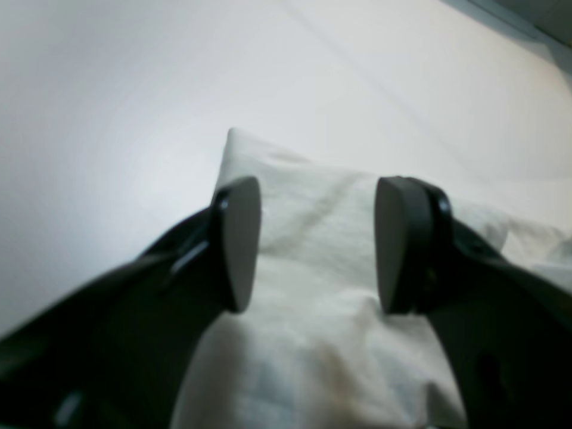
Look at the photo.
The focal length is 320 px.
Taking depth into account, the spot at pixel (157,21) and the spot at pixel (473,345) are 30.6 cm apart.
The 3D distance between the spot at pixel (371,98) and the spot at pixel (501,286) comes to 28.1 cm.
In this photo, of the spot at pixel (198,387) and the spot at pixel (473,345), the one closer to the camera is the spot at pixel (473,345).
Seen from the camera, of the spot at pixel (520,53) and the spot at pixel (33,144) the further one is the spot at pixel (520,53).
